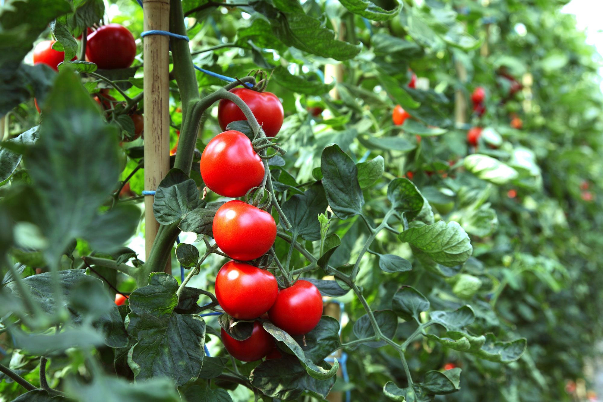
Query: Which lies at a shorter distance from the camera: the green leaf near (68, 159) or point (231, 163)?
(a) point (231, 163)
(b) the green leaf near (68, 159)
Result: b
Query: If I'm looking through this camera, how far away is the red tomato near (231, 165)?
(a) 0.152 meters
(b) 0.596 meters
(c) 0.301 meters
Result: b
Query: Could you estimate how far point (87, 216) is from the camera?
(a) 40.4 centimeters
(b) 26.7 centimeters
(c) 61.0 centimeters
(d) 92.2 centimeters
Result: a
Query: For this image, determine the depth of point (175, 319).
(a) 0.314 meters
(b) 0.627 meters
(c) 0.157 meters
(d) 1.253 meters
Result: b
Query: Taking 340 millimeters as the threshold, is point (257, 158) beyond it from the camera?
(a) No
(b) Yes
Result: b
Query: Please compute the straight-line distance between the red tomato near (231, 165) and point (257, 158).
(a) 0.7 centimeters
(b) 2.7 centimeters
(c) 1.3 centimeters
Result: b
